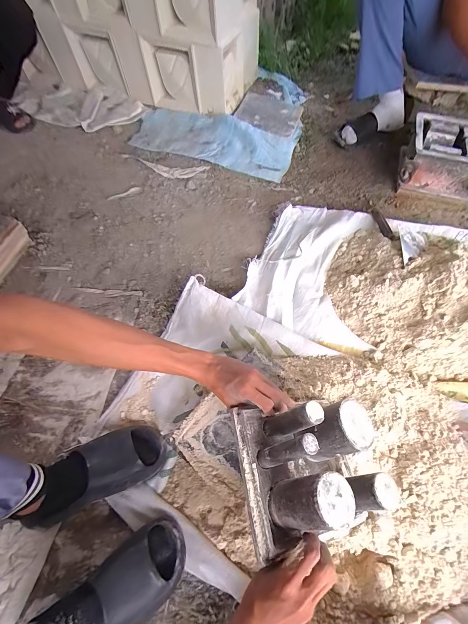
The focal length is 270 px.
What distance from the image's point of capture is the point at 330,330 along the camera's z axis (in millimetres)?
637

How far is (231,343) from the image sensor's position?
2.011 feet

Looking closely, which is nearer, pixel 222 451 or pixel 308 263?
pixel 222 451

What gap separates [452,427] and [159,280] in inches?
29.85

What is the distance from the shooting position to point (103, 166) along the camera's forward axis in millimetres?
1040

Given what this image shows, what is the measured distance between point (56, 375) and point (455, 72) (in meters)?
1.54

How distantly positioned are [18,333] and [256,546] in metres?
0.36

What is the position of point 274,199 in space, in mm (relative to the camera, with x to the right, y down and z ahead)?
(142, -349, 937)

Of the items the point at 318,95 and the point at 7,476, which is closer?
the point at 7,476

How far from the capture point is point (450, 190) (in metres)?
0.87

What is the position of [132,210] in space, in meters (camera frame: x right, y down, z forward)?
(-0.298, -0.294, 0.921)

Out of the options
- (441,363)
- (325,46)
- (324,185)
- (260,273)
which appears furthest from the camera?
(325,46)

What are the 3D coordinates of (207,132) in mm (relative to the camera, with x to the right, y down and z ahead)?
(-85, -640, 1129)

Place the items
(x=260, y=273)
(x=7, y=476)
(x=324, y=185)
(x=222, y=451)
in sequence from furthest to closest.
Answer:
(x=324, y=185) → (x=260, y=273) → (x=222, y=451) → (x=7, y=476)

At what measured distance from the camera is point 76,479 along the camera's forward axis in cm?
45.1

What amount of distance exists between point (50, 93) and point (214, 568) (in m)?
1.63

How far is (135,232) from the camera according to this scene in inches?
33.93

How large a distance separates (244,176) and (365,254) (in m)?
0.52

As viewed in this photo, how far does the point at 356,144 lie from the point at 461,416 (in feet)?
3.28

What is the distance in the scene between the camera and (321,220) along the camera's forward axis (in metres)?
0.84

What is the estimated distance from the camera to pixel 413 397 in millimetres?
509

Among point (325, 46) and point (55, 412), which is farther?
point (325, 46)

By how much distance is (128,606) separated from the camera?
0.36 meters
